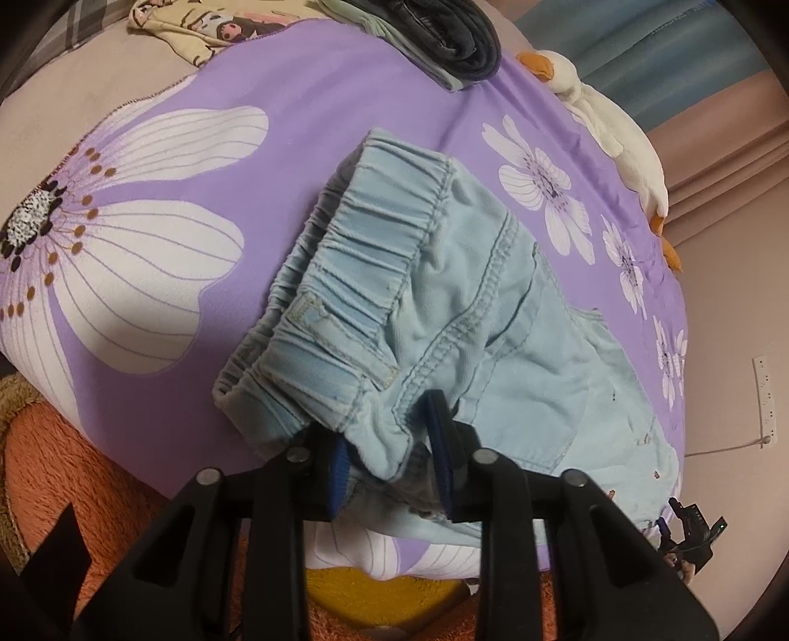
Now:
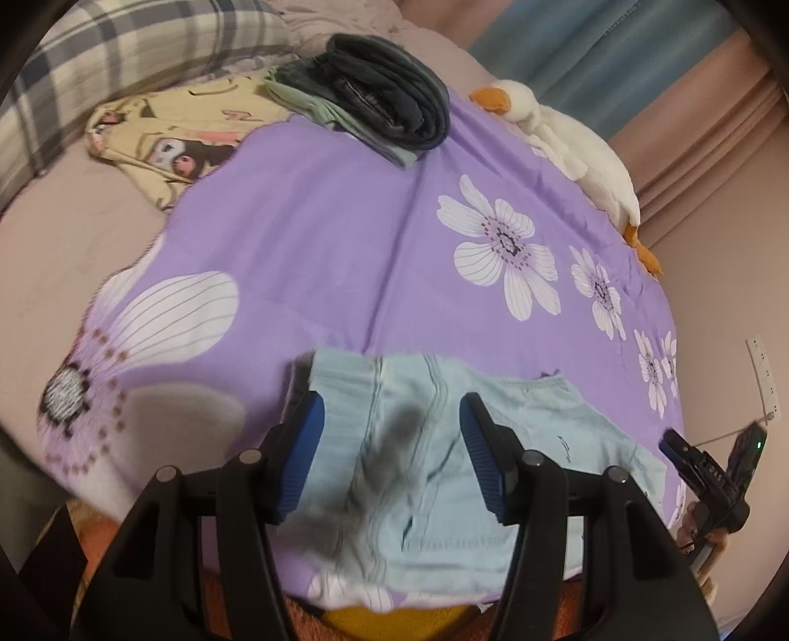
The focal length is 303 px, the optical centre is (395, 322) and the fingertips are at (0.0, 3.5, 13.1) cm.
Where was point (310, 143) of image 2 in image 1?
[360, 40]
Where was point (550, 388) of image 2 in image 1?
[589, 321]
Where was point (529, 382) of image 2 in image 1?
[572, 308]
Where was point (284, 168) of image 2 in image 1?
[332, 51]
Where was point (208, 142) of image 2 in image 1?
[257, 20]
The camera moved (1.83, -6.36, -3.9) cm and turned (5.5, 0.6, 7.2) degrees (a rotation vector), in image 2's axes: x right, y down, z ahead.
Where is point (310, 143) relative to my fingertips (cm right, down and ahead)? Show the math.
Same point in image 1: (360, 40)
Lens distortion: too large to triangulate
Depth ≈ 25.7 cm
Right of the camera ≈ -8.4 cm
Down from the camera ≈ -17.9 cm
Offset = (right, down, depth) − fingertips = (-8.4, -17.9, 25.7) − (0.0, 3.5, 13.1) = (-8.4, -21.4, 12.6) cm
Between the fingers? no
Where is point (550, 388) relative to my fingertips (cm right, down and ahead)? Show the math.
Same point in image 1: (589, 321)
Lens distortion: too large to triangulate
Depth ≈ 26.1 cm
Right of the camera ≈ 15.0 cm
Down from the camera ≈ 6.5 cm
Offset = (right, down, depth) − fingertips = (15.0, 6.5, 26.1) − (0.0, 3.5, 13.1) = (15.0, 3.0, 13.0) cm
Between the fingers? no
